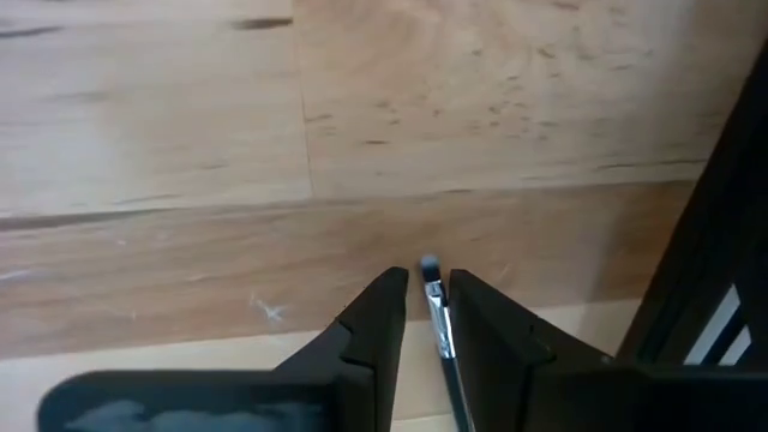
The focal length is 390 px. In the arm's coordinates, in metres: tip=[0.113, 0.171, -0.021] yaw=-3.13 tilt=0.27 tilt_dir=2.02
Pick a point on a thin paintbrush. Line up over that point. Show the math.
Thin paintbrush: pixel (432, 300)
Where the gripper would land: (430, 282)
Gap right in the image ≈ -0.001 m
Gap up in the image ≈ 0.001 m
Image right, in the arm's axes = (cos(yaw), sin(yaw)) = (cos(-3.13), sin(-3.13)) = (-1.000, -0.012)
Image up, in the arm's axes = (-sin(yaw), cos(yaw)) = (0.012, -1.000)
Move = gap right × image right + gap up × image up = -0.001 × (-1.000, -0.012) + 0.001 × (0.012, -1.000) = (0.001, -0.001) m
New position = tip + move = (0.113, 0.171) + (0.001, -0.001) = (0.114, 0.170) m
Distance to move = √(0.001² + (-0.001)²) = 0.001 m
Lined up to begin with (within 0.02 m)? 0.001 < 0.02, so yes
